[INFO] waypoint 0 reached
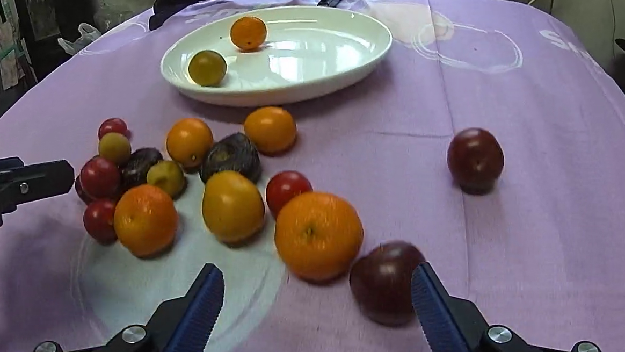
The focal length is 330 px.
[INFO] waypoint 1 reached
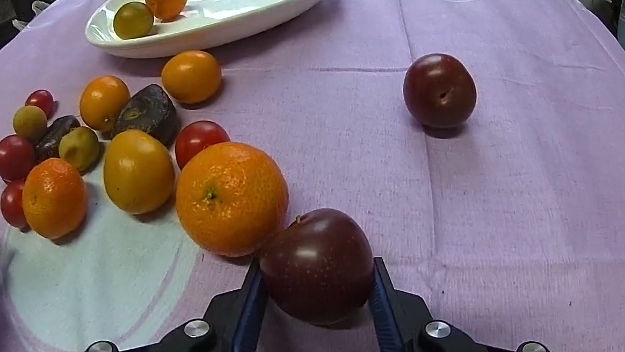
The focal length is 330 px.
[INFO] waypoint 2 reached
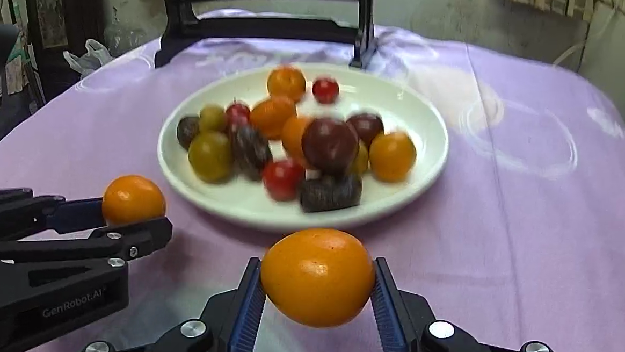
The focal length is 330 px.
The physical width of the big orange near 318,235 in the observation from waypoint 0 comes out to 44 millimeters.
